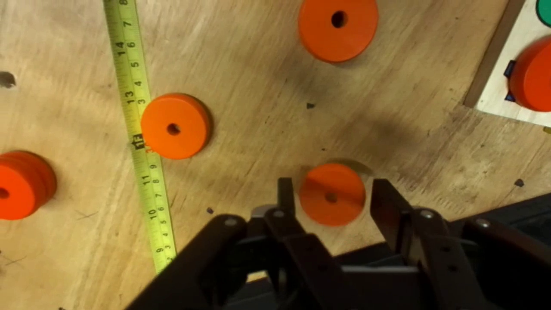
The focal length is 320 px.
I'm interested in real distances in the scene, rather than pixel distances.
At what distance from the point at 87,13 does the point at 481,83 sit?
0.208 m

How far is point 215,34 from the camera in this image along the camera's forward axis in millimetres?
165

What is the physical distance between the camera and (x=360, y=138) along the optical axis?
0.187 metres

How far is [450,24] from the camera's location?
16.4 centimetres

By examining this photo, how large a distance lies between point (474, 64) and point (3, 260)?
1.060 feet

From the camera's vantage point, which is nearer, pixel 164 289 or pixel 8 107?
pixel 164 289

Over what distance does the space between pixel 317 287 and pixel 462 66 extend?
0.506ft

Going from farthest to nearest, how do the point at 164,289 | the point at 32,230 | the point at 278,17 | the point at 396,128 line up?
the point at 32,230 → the point at 396,128 → the point at 278,17 → the point at 164,289

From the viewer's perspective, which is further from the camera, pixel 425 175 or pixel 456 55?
pixel 425 175

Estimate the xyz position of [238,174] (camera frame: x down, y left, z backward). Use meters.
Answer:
(0.011, 0.024, -0.195)

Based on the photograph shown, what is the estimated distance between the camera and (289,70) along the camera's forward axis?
0.172 metres

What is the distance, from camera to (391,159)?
0.193 metres

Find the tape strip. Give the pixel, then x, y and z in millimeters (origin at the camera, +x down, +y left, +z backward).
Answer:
[150, 189], at (20, 79, -198)

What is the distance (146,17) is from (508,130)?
0.213 m

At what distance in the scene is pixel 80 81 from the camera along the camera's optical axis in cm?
17.3

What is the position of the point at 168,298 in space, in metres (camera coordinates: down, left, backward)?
(0.037, 0.028, -0.082)

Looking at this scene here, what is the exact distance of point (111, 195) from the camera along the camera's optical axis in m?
0.199

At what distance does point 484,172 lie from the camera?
0.197 meters

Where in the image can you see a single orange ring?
[172,137]
